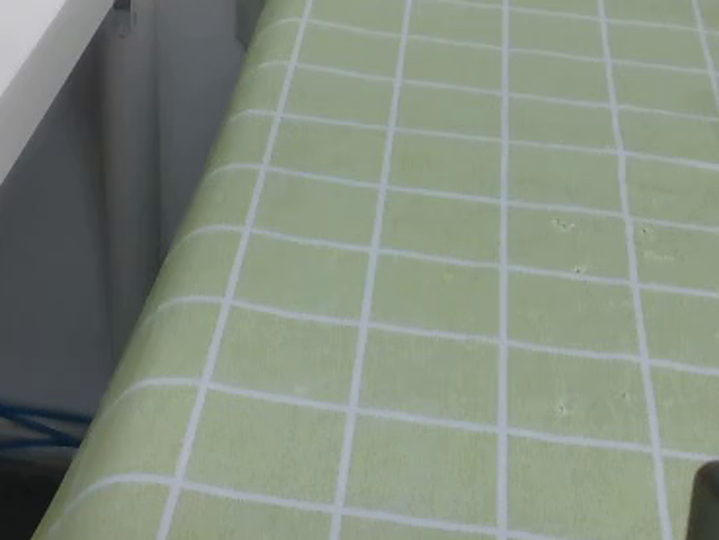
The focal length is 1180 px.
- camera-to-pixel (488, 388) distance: 378 mm
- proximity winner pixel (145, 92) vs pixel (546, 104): pixel (546, 104)
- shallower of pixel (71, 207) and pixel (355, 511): pixel (355, 511)
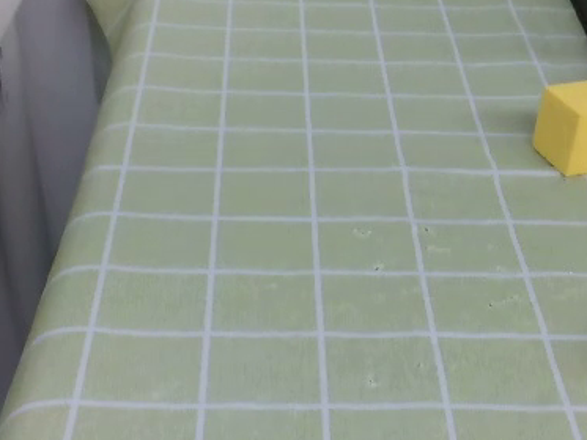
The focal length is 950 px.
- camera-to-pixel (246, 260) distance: 424 mm
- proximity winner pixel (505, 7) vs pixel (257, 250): pixel (257, 250)
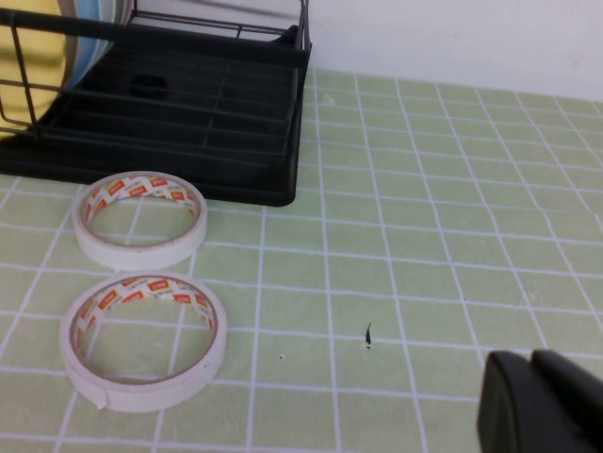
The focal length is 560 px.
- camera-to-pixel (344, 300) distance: 377 mm
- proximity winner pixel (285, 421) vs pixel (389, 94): pixel (285, 421)
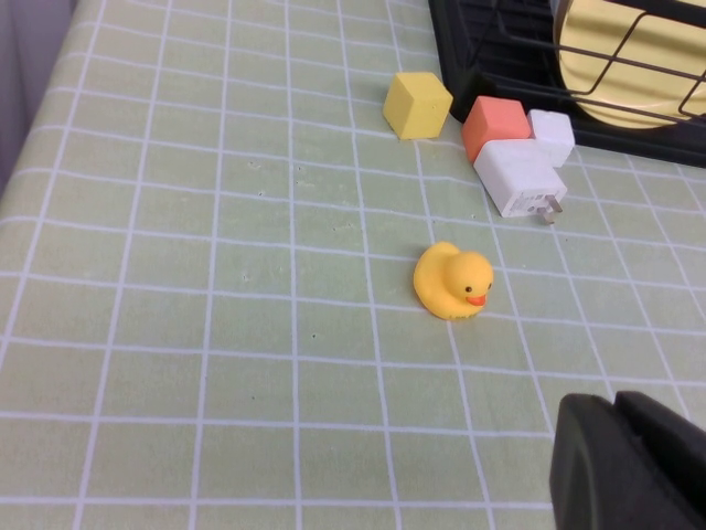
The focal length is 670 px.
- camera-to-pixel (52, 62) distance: 749 mm
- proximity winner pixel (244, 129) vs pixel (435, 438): pixel (435, 438)
